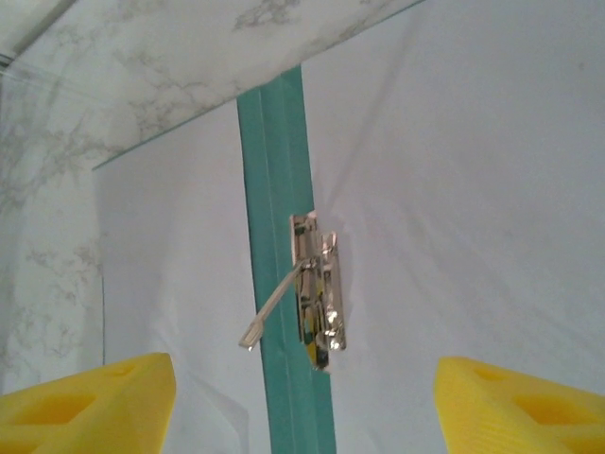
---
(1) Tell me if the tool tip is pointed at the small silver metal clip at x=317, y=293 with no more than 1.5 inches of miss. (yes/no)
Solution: no
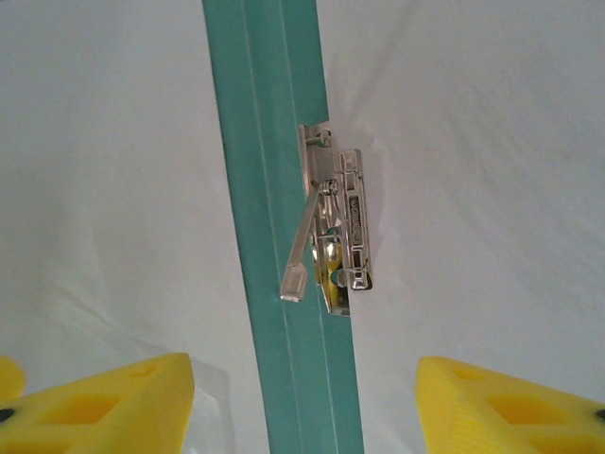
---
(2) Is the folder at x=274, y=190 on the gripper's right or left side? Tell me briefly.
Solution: Easy: left.
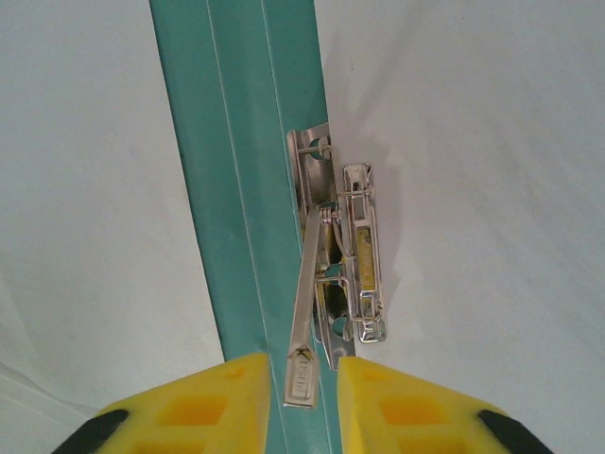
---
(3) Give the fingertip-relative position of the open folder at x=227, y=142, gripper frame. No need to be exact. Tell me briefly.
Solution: It's 1 inch left, 2 inches up and 3 inches forward.
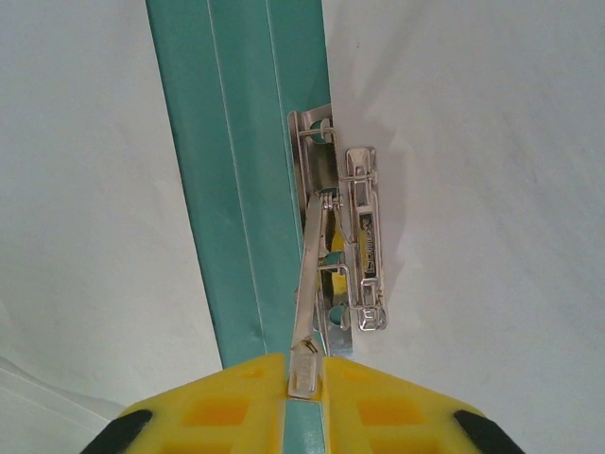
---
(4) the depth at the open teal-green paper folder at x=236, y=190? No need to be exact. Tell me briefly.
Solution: Roughly 5 inches from the viewpoint.
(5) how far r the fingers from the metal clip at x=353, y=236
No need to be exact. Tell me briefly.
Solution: 2 inches in a straight line.
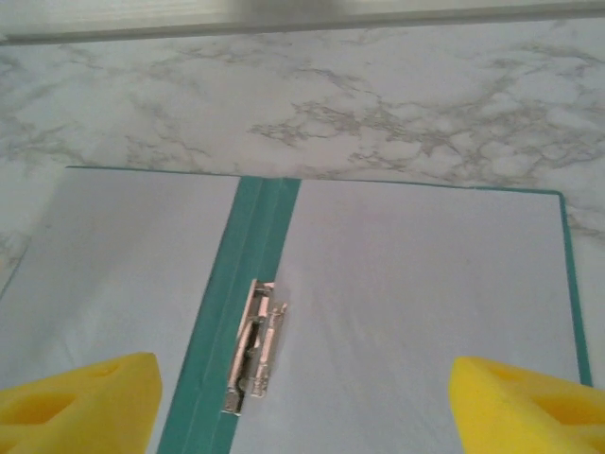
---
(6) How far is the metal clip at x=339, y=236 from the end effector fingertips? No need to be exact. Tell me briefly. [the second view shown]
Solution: The metal clip at x=339, y=236 is 4 inches away.
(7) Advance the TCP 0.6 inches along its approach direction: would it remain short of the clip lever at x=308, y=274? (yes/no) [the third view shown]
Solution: yes
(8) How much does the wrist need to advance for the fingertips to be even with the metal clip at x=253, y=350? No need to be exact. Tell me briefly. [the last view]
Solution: About 6 inches, forward only.
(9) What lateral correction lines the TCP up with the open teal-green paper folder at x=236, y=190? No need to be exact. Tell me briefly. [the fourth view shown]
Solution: About 1 inch left, I think.
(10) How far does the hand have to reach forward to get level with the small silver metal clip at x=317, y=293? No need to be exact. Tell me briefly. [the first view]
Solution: Close to 5 inches.
